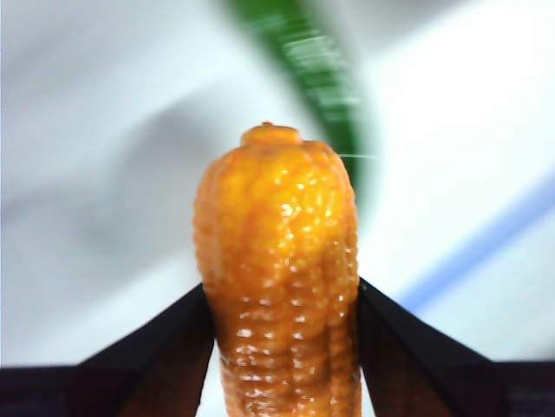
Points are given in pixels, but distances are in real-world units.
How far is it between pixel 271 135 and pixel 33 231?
13.8 centimetres

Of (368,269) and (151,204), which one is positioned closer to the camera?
(151,204)

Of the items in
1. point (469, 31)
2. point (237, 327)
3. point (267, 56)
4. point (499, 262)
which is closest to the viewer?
point (237, 327)

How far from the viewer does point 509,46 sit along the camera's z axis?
9.01 inches

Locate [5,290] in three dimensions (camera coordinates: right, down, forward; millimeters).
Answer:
(-128, 37, 181)

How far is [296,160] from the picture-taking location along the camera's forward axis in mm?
98

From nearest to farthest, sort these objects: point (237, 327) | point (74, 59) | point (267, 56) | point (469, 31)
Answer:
point (237, 327)
point (74, 59)
point (267, 56)
point (469, 31)

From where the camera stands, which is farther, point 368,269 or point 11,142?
point 368,269

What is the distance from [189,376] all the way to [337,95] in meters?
0.148

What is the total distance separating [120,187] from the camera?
0.618ft

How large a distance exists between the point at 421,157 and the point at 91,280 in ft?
0.627

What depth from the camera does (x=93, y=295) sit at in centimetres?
19.4

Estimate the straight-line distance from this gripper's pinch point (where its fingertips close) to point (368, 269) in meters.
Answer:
0.120

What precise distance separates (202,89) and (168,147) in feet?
0.105

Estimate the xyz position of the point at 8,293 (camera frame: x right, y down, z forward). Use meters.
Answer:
(-0.127, 0.039, 0.182)

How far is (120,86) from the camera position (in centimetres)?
17.7

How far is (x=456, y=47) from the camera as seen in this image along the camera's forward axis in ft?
0.719

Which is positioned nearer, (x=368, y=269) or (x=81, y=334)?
(x=81, y=334)

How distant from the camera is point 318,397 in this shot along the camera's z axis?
0.346ft

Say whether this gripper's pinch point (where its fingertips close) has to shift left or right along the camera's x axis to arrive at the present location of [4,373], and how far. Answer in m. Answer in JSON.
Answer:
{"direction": "left", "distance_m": 0.040}

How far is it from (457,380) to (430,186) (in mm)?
189

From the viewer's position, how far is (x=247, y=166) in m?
0.097

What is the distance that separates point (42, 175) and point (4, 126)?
0.97 inches

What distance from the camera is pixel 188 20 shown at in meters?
0.176

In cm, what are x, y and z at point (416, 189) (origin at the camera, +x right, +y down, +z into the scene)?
(8.0, -1.2, 23.8)

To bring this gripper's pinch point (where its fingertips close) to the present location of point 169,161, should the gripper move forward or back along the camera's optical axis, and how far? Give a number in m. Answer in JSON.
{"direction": "forward", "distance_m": 0.059}

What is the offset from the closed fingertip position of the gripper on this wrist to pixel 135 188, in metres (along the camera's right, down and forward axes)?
(-0.071, -0.037, 0.058)
